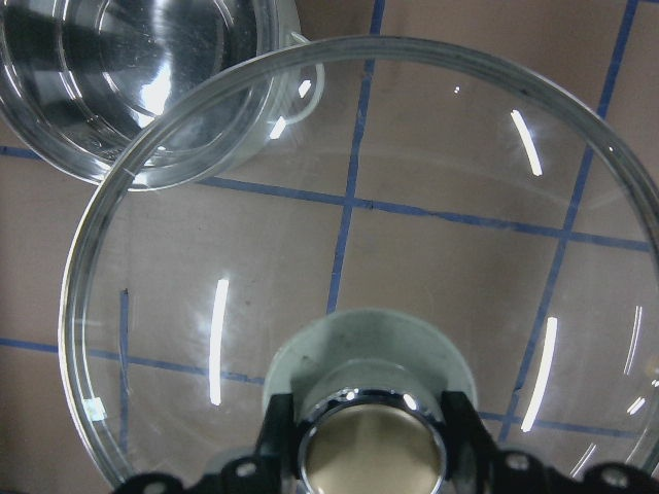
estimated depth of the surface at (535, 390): 56.9cm
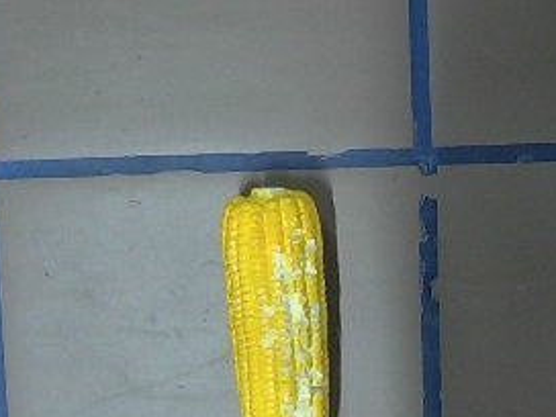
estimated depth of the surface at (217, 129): 51.1cm
